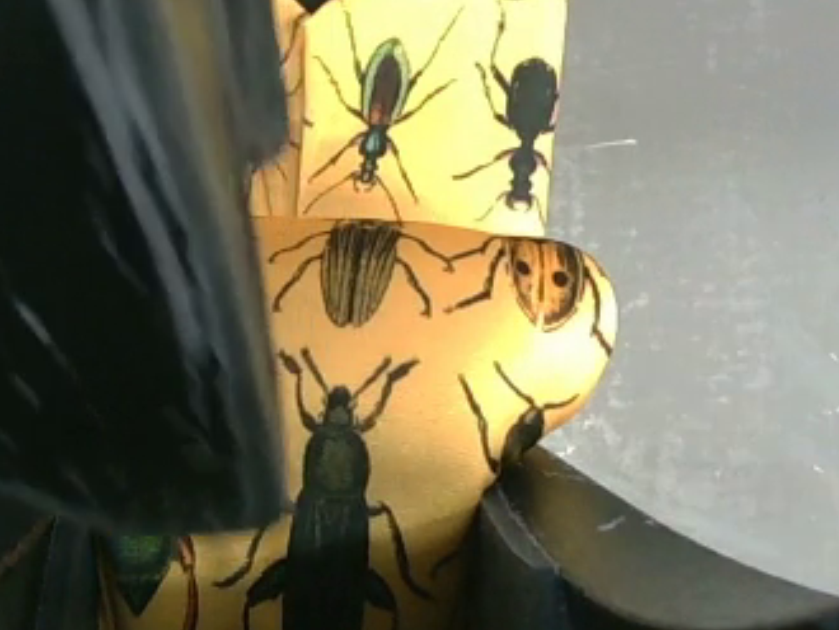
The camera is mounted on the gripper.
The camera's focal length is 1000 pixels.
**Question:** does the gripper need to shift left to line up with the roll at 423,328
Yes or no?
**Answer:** no

